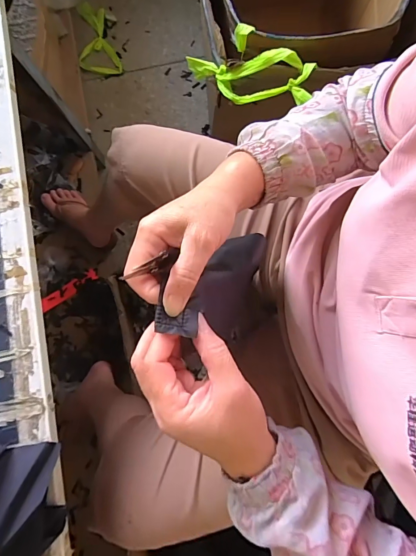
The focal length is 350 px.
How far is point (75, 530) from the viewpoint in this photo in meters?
0.970

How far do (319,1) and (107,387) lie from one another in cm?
136.3

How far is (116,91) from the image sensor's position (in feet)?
3.680

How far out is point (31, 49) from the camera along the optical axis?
2.196 ft

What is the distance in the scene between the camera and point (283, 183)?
1.108ft

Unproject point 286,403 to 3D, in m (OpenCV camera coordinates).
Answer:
(0.101, 0.153, 0.525)

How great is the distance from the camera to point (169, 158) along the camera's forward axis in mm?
539

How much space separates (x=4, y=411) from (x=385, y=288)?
41.9 cm

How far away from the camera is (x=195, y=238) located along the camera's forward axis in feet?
0.912

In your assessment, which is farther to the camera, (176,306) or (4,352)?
(4,352)

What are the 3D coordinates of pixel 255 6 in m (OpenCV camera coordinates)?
(0.168, -0.944, 1.062)

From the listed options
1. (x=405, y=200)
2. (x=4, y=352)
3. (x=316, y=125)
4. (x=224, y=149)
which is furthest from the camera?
(x=224, y=149)

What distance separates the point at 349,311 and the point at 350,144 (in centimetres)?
16.4

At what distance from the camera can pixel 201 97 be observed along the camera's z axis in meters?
1.151

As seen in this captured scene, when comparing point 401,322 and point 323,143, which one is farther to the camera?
point 323,143

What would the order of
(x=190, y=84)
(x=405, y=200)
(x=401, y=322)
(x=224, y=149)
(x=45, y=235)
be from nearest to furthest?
(x=405, y=200)
(x=401, y=322)
(x=224, y=149)
(x=45, y=235)
(x=190, y=84)

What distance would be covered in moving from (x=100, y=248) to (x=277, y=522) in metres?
0.799

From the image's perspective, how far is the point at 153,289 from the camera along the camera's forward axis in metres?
0.291

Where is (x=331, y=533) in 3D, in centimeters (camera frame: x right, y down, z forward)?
(8.6, 17.2, 30.6)

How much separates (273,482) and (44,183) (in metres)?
0.901

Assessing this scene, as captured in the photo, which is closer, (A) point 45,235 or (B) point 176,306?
(B) point 176,306

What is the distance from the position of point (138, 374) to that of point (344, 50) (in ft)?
2.545

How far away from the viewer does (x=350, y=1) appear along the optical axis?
1088 mm
